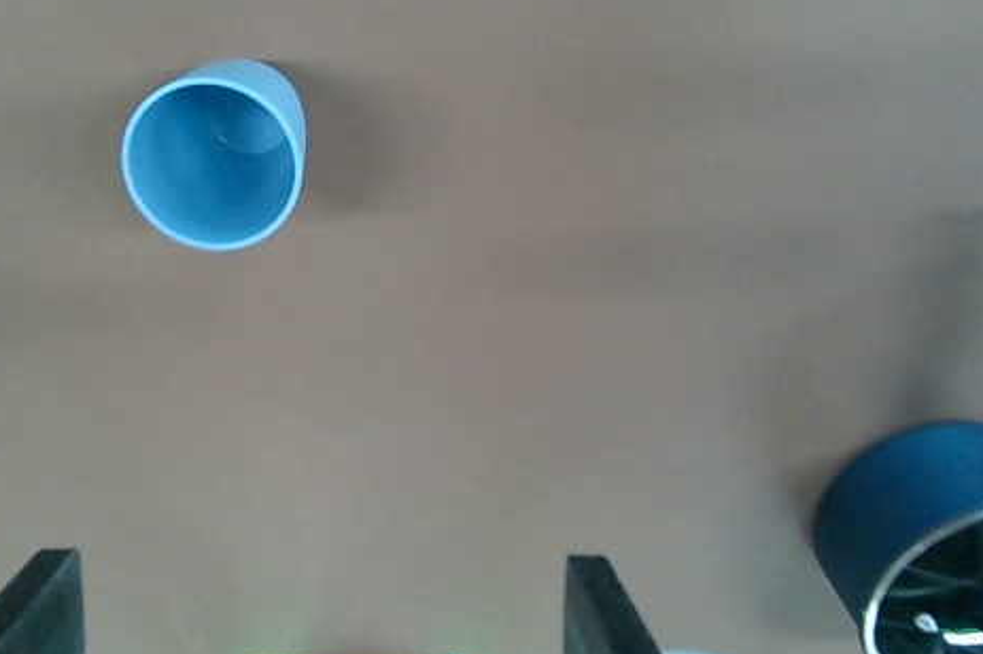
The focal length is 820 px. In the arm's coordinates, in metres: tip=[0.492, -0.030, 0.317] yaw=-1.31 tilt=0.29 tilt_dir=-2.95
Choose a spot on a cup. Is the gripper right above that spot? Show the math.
Cup: at (213, 149)
Spot straight below the gripper: (370, 156)
Offset right in the picture ≈ -0.084 m
Offset up in the picture ≈ 0.008 m
Picture right, in the arm's axes = (cos(yaw), sin(yaw)) = (cos(-1.31), sin(-1.31)) = (0.258, -0.966)
Picture up, in the arm's axes = (-sin(yaw), cos(yaw)) = (0.966, 0.258)
Move = offset right · picture right + offset up · picture up = -0.084 · (0.258, -0.966) + 0.008 · (0.966, 0.258) = (-0.014, 0.083) m
Goal = tip + move = (0.492, -0.030) + (-0.014, 0.083) = (0.478, 0.053) m
Length of the move = √((-0.014)² + 0.083²) = 0.084 m
Lined up (within 0.02 m)? 0.084 ≥ 0.02, so no
